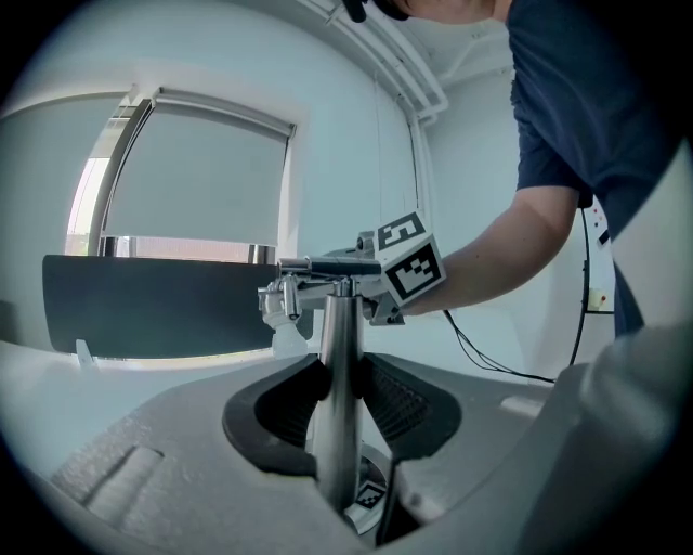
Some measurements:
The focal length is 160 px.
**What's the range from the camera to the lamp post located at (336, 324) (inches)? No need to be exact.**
4 in.

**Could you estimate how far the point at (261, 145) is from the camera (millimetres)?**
599 mm.

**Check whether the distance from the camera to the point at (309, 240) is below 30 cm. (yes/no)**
No.

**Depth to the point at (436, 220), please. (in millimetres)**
1326 mm.

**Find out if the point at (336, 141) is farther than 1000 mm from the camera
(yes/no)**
No.

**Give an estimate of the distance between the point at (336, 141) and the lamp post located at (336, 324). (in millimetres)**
951 mm.

